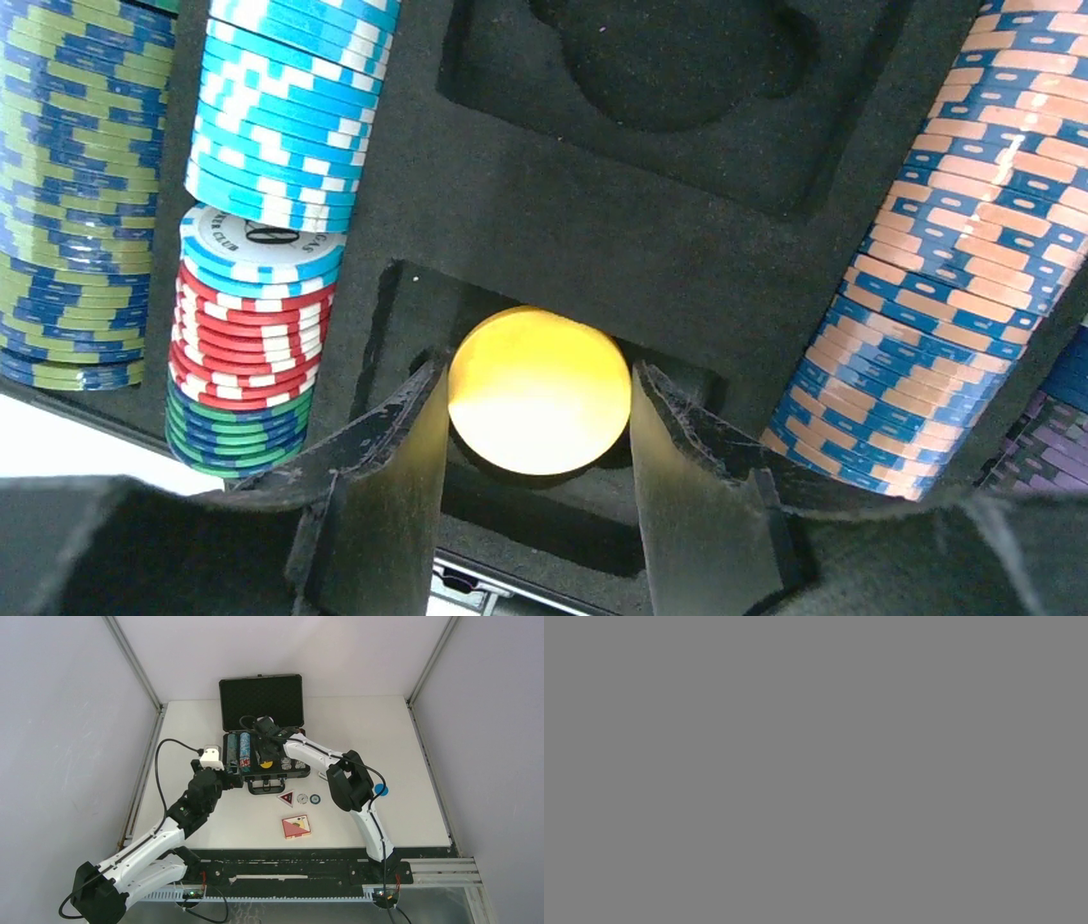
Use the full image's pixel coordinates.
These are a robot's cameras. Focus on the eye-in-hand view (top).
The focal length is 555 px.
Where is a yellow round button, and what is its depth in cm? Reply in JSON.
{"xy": [539, 416], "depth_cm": 14.4}
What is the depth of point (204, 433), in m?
0.14
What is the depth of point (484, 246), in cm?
13.4
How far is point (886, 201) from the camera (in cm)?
12.0
